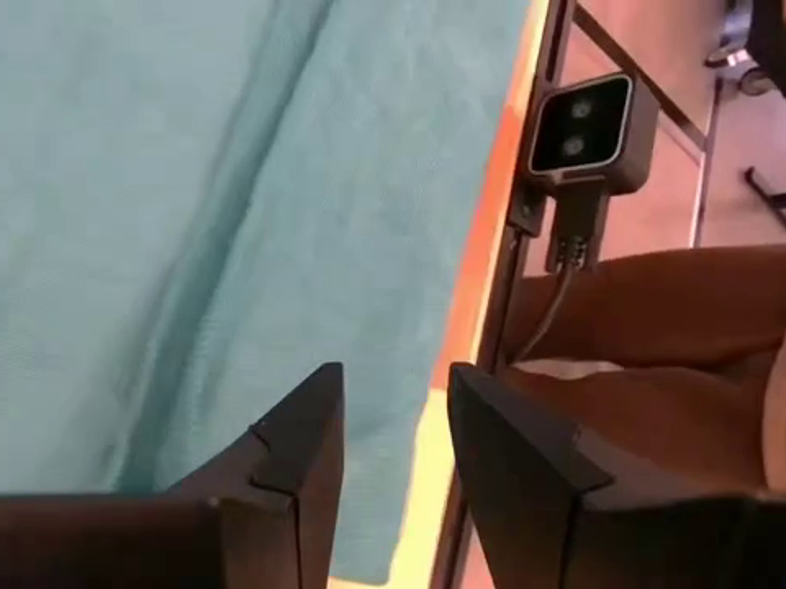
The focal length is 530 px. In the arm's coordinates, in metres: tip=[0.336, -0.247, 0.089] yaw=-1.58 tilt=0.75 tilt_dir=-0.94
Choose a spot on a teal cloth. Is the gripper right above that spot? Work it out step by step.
Teal cloth: pixel (154, 182)
Where the gripper would land: (234, 372)
Error right in the picture ≈ -0.029 m
Error up in the picture ≈ 0.060 m
Picture right, in the arm's axes = (cos(yaw), sin(yaw)) = (cos(-1.58), sin(-1.58)) = (-0.009, -1.000)
Picture up, in the arm's axes = (-sin(yaw), cos(yaw)) = (1.000, -0.009)
Move = error right * picture right + error up * picture up = -0.029 * (-0.009, -1.000) + 0.060 * (1.000, -0.009) = (0.060, 0.028) m
Goal = tip + move = (0.336, -0.247) + (0.060, 0.028) = (0.396, -0.219) m
Length of the move = sqrt(0.060^2 + 0.028^2) = 0.066 m
Lined up (within 0.02 m)? 0.066 >= 0.02, so no
